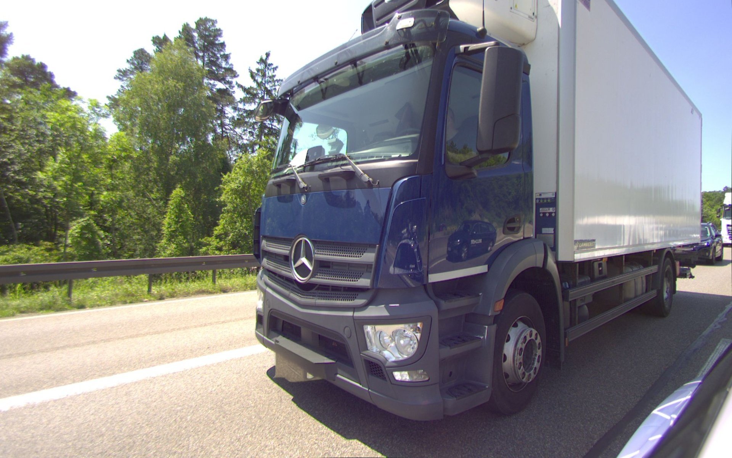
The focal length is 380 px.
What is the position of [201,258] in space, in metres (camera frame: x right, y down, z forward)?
(-3.52, 0.71, 8.33)

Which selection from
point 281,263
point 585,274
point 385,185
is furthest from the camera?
point 585,274

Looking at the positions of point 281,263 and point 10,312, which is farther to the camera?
point 10,312

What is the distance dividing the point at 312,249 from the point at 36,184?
78.2ft

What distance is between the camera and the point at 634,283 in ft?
17.2

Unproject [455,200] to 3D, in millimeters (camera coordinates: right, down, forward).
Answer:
(635, -160, 2555)

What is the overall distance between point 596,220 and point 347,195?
268cm

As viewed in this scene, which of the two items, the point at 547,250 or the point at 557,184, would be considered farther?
the point at 557,184

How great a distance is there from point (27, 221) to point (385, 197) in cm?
2537

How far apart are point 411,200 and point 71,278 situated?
23.4ft

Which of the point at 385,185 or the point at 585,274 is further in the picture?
the point at 585,274

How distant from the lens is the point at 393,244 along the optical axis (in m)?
2.48

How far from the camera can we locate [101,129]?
58.1 feet

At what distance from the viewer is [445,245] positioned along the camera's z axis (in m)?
2.52

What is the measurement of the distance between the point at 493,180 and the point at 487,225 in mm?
337

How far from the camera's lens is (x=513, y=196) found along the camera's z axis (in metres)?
3.00

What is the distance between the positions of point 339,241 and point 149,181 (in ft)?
86.1

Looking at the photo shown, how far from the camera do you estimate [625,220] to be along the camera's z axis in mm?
4511

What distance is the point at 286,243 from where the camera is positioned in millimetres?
3494

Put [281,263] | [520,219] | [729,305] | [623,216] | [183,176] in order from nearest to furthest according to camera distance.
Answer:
[520,219], [281,263], [623,216], [729,305], [183,176]

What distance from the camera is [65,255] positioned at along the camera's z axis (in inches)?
644

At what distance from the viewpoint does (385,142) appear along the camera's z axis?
286 centimetres

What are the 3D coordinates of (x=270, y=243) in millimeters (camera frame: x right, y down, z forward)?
(-933, 188, 3873)
